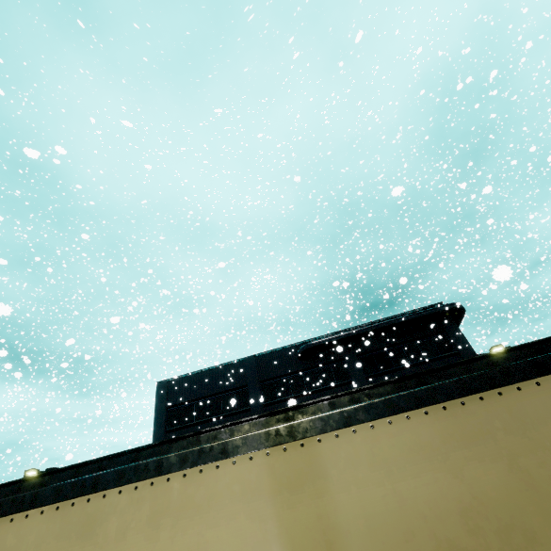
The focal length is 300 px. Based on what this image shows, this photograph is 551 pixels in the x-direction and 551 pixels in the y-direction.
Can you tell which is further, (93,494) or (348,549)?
(93,494)

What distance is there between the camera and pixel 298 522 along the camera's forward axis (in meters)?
1.77

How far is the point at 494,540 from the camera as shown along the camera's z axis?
1.56 meters

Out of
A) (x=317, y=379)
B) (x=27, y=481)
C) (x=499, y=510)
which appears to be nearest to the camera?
(x=499, y=510)

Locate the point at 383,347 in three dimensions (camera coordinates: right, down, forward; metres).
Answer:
(8.48, 5.82, 23.72)

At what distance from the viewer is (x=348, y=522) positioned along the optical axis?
1723 mm

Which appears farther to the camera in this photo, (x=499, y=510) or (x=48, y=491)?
(x=48, y=491)

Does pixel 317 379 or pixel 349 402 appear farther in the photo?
pixel 317 379

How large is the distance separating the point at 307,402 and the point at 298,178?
5531 millimetres

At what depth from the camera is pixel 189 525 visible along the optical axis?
188 cm

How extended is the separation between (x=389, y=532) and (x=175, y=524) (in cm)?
130

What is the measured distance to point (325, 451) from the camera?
6.44 feet

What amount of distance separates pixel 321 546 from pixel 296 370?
23323 millimetres

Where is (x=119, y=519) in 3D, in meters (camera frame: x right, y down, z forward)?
(-1.04, 1.64, 1.98)

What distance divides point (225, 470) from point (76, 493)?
3.67ft

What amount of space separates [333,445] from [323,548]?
0.52 metres

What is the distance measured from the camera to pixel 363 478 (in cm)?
184

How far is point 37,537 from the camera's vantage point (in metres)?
2.02

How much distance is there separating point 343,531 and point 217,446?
0.93 metres

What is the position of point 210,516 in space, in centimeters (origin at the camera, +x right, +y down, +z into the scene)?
(-41, 154, 188)

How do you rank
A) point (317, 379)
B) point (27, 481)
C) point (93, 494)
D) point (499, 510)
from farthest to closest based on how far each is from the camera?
point (317, 379) > point (27, 481) > point (93, 494) > point (499, 510)

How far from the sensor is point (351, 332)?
23.7 m

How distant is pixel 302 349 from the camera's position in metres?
23.9
